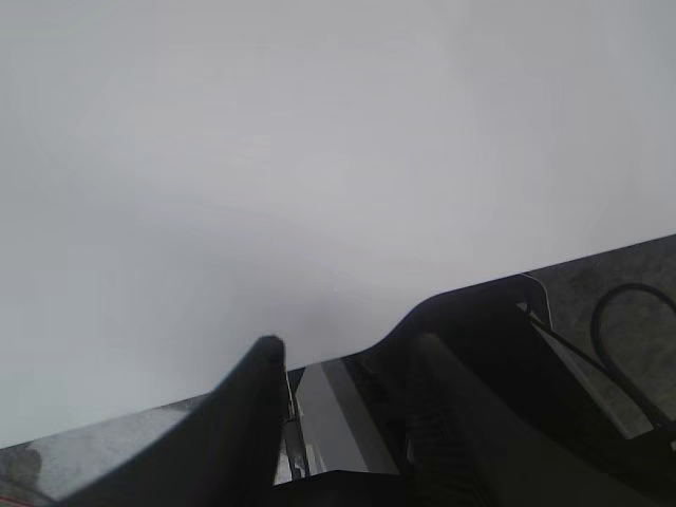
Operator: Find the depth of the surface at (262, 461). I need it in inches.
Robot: 3.8 in
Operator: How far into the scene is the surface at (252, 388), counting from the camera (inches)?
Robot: 3.6 in
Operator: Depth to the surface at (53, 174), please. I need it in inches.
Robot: 11.6 in
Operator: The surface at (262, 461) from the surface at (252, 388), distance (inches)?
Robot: 0.6 in
